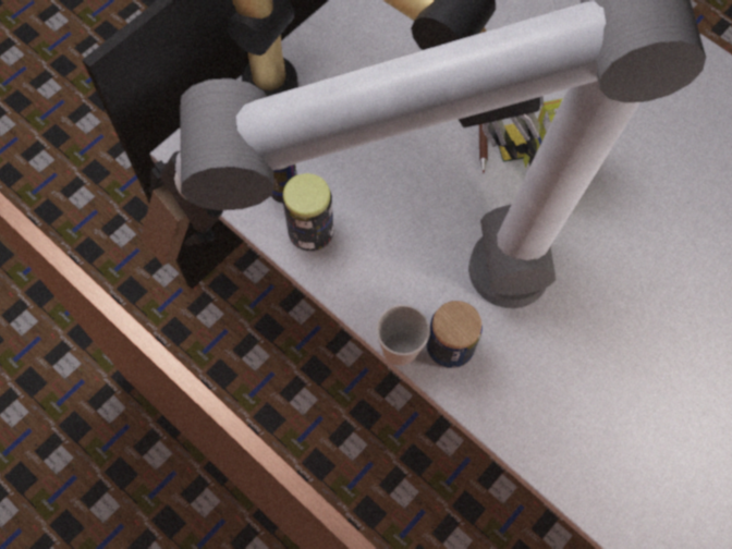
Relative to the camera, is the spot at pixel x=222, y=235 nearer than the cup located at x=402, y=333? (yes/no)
No.
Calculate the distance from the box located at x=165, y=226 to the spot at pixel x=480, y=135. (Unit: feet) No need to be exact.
~2 ft.
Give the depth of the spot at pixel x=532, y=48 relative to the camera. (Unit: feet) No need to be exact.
~3 ft.
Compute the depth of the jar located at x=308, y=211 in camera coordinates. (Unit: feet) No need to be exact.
~5 ft.
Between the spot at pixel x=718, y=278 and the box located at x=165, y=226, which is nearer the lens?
The box located at x=165, y=226.
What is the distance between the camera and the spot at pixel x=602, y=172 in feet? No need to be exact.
~5 ft.
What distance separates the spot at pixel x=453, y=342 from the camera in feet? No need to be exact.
~5 ft.
